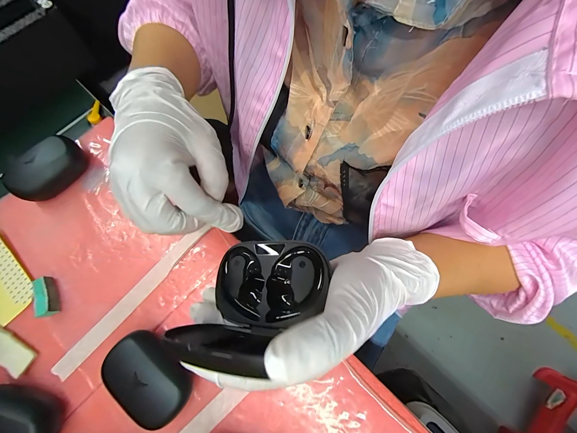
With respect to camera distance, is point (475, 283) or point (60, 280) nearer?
point (475, 283)

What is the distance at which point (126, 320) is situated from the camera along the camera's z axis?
26.7cm

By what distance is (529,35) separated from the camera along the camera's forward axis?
3.50 inches

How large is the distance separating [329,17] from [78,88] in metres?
0.416

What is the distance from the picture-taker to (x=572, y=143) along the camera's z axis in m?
0.115

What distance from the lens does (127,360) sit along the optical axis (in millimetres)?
224

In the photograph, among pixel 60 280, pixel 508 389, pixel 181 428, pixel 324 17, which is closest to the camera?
pixel 324 17

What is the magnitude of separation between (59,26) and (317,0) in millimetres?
394

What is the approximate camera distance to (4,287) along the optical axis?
275 mm

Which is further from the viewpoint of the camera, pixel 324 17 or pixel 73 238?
pixel 73 238

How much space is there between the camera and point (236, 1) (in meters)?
0.207

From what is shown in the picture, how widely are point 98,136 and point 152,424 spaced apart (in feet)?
1.125

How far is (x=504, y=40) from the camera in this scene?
96 millimetres

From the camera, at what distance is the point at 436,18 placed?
0.365ft

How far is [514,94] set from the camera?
92mm

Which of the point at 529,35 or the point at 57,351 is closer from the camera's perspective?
the point at 529,35

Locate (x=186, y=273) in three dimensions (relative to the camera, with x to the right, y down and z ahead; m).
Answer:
(-0.116, 0.065, 0.281)

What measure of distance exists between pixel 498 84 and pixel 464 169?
8.4 centimetres

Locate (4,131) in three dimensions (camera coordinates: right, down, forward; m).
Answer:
(-0.383, -0.114, 0.333)

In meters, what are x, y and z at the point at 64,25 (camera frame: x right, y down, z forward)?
(-0.309, -0.263, 0.341)

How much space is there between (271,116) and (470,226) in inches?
7.21

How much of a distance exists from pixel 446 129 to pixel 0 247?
0.444 metres

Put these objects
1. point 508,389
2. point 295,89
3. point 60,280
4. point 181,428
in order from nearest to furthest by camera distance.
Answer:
1. point 295,89
2. point 181,428
3. point 60,280
4. point 508,389
